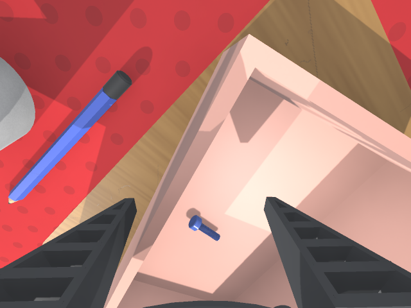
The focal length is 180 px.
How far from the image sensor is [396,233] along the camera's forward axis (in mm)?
109

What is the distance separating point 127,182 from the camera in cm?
14.1

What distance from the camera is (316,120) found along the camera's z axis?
0.116 meters

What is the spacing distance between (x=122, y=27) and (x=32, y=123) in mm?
89

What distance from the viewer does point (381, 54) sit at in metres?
0.102

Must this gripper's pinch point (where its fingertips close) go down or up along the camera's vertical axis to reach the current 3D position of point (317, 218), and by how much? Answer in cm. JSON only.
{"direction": "down", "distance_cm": 2.7}

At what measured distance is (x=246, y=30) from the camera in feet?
0.319

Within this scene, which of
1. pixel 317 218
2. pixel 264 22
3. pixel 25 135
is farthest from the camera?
pixel 317 218

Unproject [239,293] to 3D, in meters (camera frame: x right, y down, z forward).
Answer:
(0.039, 0.159, 0.206)

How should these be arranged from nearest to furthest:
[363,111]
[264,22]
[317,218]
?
[363,111] → [264,22] → [317,218]

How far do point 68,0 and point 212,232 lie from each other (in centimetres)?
17.4

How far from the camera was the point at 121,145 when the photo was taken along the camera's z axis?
128 millimetres

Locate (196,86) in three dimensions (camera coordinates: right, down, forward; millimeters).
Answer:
(-5, -41, 110)

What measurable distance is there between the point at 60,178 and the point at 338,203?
0.221 m

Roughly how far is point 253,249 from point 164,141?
13.2cm

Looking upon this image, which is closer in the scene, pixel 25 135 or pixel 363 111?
pixel 363 111

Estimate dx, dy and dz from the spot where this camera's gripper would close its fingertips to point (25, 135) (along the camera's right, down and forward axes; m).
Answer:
(-0.122, -0.040, 0.026)

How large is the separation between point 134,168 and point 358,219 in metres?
0.168

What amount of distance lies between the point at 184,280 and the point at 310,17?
24.3 cm

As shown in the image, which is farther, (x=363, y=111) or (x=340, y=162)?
(x=340, y=162)

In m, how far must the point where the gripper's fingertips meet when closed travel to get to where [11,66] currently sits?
0.136

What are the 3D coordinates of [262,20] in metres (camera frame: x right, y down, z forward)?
(0.030, -0.070, 0.095)

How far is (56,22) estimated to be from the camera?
0.316ft

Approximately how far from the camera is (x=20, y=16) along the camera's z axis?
0.095 metres

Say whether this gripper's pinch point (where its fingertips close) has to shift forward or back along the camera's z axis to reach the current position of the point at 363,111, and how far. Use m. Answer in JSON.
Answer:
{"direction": "back", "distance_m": 0.051}

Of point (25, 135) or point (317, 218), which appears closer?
point (25, 135)

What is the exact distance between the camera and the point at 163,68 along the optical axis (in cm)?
10.6
